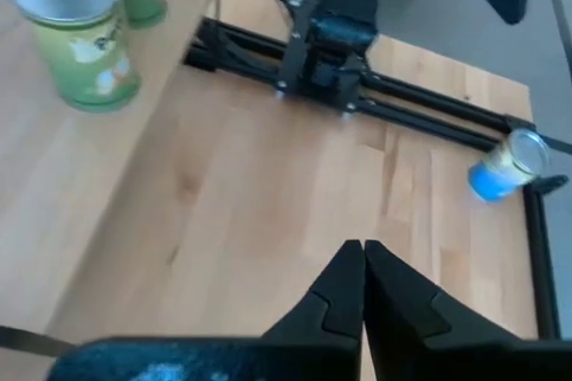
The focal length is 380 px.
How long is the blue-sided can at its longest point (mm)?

115

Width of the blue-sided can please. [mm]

63

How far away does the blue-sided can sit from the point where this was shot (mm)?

518

